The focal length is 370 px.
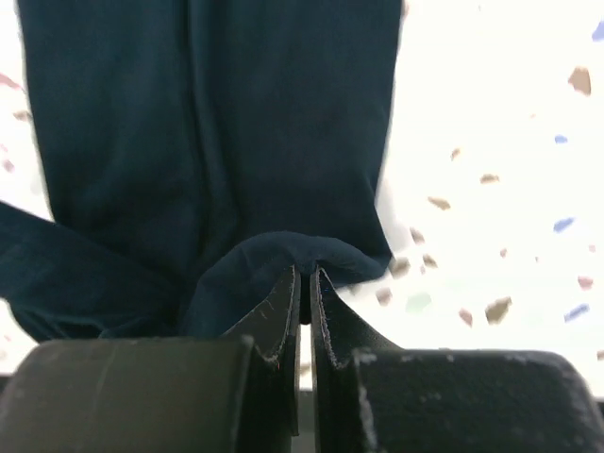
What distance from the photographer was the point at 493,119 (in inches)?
8.28

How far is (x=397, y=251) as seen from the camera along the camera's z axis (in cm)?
23.9

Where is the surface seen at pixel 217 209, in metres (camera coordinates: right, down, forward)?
(-0.060, -0.015, 0.242)

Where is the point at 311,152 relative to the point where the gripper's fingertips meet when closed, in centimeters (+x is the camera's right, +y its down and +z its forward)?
(0.3, -6.6, 7.5)

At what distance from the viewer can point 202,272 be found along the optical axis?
0.815 feet

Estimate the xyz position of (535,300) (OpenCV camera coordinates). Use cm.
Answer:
(14.2, 4.3, 23.2)

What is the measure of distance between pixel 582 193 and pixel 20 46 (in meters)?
0.367

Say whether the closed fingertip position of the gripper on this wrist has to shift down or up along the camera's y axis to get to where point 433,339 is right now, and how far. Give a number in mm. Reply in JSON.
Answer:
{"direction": "down", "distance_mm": 54}

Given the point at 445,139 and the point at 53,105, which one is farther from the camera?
the point at 53,105

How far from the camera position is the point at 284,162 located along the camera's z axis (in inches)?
9.02

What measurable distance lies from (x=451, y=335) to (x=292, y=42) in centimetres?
20.9

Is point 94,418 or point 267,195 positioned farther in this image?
point 267,195

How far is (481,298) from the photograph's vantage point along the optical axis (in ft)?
0.778

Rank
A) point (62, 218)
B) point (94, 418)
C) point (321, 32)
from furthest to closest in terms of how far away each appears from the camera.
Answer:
point (62, 218), point (321, 32), point (94, 418)

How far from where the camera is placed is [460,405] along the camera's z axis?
30 millimetres

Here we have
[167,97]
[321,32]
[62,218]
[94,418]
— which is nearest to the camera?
[94,418]

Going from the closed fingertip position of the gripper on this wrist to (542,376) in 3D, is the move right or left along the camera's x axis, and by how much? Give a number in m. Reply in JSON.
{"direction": "right", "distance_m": 0.021}

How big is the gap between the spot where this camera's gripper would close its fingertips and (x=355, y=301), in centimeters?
11.1

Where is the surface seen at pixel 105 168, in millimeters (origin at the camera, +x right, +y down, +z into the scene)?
(-138, -43, 248)

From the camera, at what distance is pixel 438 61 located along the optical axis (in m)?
0.208

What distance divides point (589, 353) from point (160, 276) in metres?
0.286

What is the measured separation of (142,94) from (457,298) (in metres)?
0.241

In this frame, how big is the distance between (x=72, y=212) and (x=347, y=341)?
25.3 centimetres

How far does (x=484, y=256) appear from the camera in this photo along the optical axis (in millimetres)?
230

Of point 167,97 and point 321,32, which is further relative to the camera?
point 167,97

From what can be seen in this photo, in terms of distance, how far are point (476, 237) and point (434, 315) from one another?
58 mm

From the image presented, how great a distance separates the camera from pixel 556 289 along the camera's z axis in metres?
0.228
